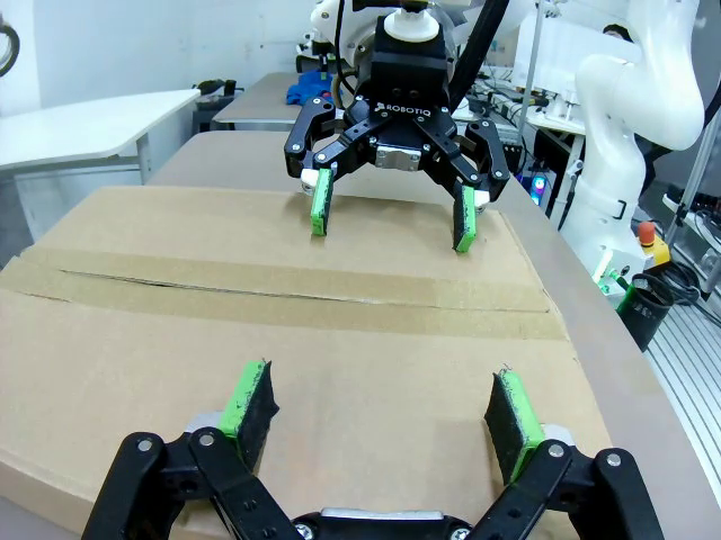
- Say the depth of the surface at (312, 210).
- 24.4 cm from the camera.
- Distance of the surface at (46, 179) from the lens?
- It's roughly 108.9 cm from the lens.
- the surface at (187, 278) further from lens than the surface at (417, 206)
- Nope.
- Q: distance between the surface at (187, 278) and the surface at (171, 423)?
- It's about 9.6 cm.
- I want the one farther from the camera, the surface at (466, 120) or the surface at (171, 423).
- That would be the surface at (466, 120).
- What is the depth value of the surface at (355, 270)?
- Close to 23.1 cm.
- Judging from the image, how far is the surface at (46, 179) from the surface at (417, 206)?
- They're about 140.5 cm apart.
